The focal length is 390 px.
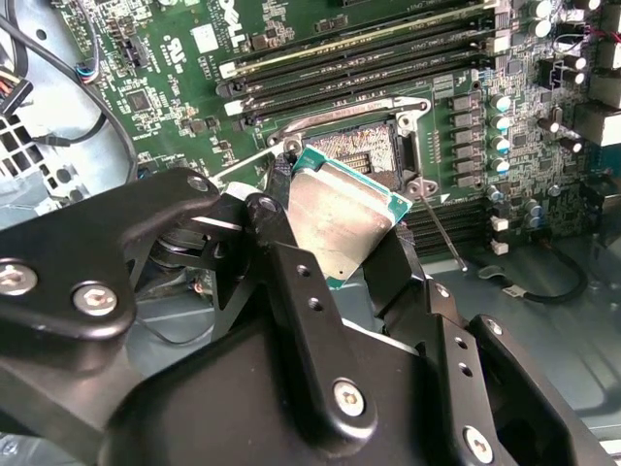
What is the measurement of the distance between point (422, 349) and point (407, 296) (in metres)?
0.029

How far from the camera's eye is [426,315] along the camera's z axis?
111 millimetres

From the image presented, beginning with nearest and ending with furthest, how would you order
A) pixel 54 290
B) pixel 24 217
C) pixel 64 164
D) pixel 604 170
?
1. pixel 54 290
2. pixel 24 217
3. pixel 604 170
4. pixel 64 164

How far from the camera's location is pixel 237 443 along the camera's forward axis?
0.056 meters

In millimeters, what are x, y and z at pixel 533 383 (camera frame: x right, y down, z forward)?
(55, 38, 93)

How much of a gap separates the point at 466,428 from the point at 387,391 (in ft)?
0.051

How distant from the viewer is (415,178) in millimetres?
254

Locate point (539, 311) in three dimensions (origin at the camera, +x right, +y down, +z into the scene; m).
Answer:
(0.143, 0.050, 0.236)

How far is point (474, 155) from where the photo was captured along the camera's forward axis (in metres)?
0.247

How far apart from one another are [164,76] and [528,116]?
0.223 meters

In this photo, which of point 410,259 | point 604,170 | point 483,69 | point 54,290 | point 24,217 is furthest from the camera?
point 604,170

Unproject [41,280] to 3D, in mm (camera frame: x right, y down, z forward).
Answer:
(-43, 8, 60)

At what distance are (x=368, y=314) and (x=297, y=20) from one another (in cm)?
18.9

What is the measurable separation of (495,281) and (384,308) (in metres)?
0.169

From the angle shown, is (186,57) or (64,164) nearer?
(186,57)

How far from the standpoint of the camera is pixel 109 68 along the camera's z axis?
22.5cm

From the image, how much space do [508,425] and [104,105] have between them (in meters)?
0.252

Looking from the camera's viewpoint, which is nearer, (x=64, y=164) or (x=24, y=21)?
(x=24, y=21)

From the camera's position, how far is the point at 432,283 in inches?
4.96

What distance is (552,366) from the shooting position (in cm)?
20.5

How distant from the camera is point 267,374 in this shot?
0.227 ft

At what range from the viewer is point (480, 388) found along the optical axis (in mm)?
82
